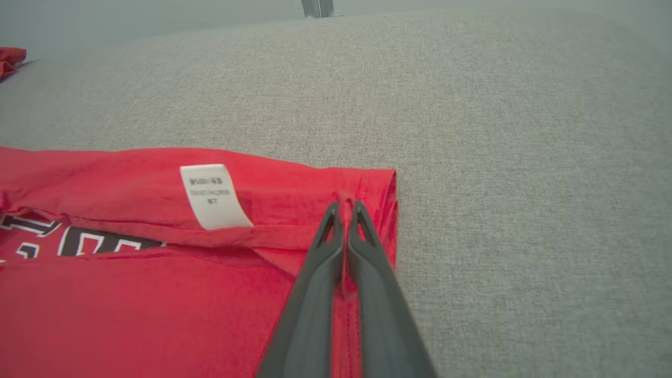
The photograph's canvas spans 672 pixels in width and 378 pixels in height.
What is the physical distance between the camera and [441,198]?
0.159 meters

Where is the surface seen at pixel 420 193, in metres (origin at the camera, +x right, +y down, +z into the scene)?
(0.053, 0.004, 0.162)

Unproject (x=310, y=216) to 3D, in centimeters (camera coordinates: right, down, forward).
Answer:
(-1.4, 1.6, 14.6)

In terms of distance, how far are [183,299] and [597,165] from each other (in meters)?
0.265

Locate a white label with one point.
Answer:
(213,197)

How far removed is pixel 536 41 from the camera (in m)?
0.242

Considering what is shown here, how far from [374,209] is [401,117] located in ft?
0.287

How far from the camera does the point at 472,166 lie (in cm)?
16.8

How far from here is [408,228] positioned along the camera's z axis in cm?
15.1

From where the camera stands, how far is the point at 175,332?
129 mm

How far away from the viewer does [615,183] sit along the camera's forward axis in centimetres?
15.4

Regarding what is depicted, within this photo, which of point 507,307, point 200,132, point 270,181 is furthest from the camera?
point 200,132

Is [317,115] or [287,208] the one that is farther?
[317,115]

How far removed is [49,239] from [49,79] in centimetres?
31.4

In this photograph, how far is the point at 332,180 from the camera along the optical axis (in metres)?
0.160

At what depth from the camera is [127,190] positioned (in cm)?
16.5

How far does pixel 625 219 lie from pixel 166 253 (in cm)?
27.1

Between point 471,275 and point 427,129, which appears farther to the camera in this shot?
point 427,129
